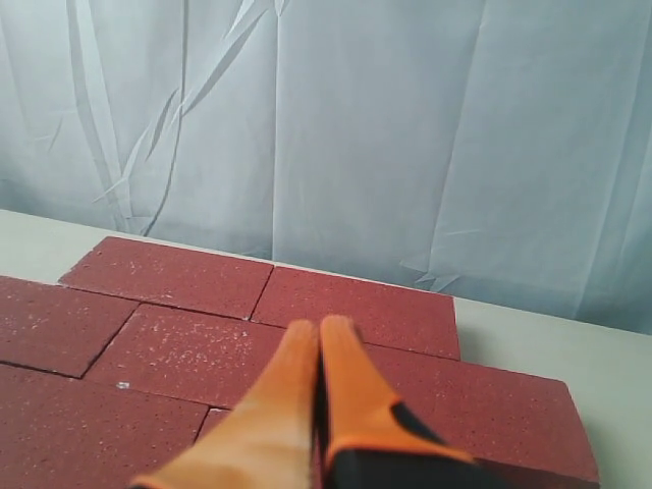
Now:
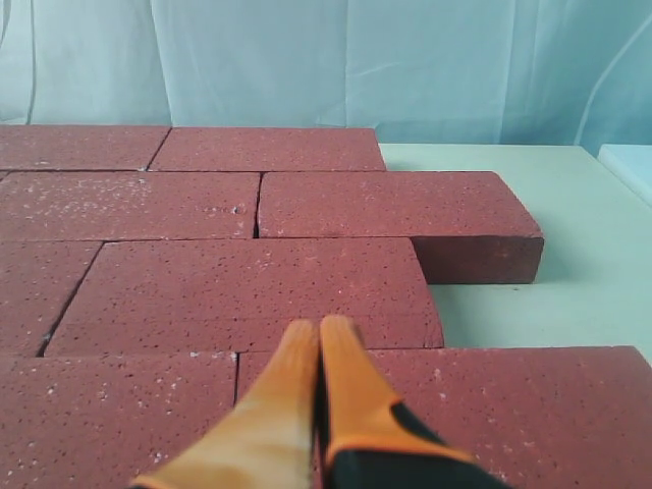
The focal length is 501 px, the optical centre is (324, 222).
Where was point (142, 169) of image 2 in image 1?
[245, 318]
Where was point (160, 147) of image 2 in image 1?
[262, 290]
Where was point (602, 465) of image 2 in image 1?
out of view
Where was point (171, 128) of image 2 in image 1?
[273, 268]
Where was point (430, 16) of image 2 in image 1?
[524, 198]
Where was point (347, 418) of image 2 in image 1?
on the gripper
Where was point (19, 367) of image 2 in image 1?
out of view
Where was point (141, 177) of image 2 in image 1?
[244, 329]
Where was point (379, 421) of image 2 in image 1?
on the gripper
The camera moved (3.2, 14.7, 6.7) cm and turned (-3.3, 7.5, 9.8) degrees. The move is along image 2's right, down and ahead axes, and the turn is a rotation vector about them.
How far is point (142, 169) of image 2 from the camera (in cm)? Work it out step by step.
Match in image 1: (245, 318)
Lens distortion: small
Without the rotation = (245, 318) rotated by (3.3, -7.5, -9.8) degrees = (193, 309)
Parallax in y = 309 - 169 = 140 px
Pixels from centre = 309 - 222 = 87 px
Depth = (focal length * move down - pixels from centre * move ahead) / parallax = (501 * 14.7 - 87 * 6.7) / 140 = (7364.7 - 582.9) / 140 = 6781.8 / 140 = 48.4 cm
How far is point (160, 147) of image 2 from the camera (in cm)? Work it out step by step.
Match in image 1: (262, 290)
Lens distortion: small
Without the rotation = (262, 290) rotated by (3.3, -7.5, -9.8) degrees = (205, 278)
Parallax in y = 278 - 147 = 131 px
Pixels from centre = 278 - 222 = 56 px
Depth = (focal length * move down - pixels from centre * move ahead) / parallax = (501 * 14.7 - 56 * 6.7) / 131 = (7364.7 - 375.2) / 131 = 6989.5 / 131 = 53.4 cm
